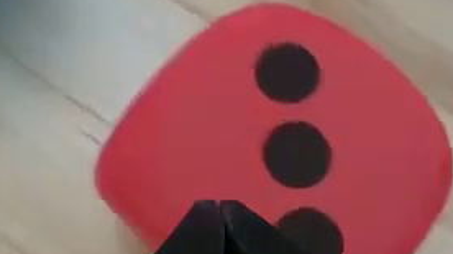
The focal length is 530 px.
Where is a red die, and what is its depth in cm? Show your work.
Position in the image: (278, 122)
Edge pixels: (157, 77), (415, 245)
Span in pixels = √((415 - 157)² + (245 - 77)²) = 308 px
Actual span ≈ 7.6 cm
Distance = focal length · actual span / span in pixels = 530 · 7.6 / 308 = 13.1 cm
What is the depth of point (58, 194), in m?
0.211
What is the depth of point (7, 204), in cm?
21.0
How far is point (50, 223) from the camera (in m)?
0.208
